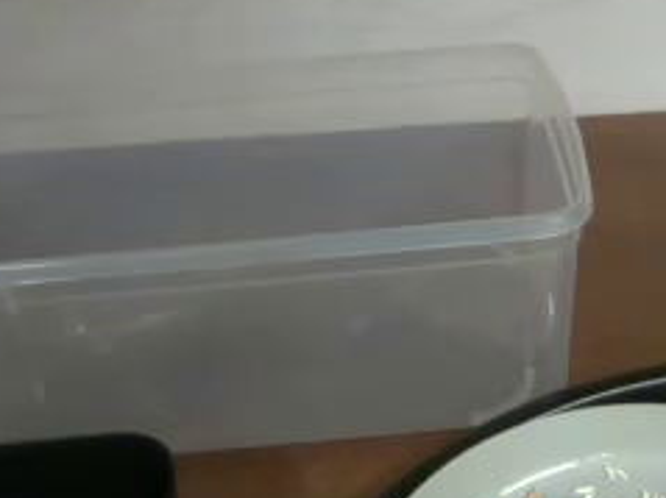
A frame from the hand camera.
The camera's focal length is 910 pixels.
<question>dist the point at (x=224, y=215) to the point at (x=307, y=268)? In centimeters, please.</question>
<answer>approximately 20.3 cm</answer>
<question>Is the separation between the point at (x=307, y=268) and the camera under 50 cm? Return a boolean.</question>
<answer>true</answer>
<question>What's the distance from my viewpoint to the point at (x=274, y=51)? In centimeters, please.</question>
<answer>approximately 61.4 cm</answer>
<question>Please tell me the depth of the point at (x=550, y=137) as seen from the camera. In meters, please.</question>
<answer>approximately 0.370 m</answer>
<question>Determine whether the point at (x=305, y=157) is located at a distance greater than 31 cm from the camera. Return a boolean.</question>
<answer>true</answer>
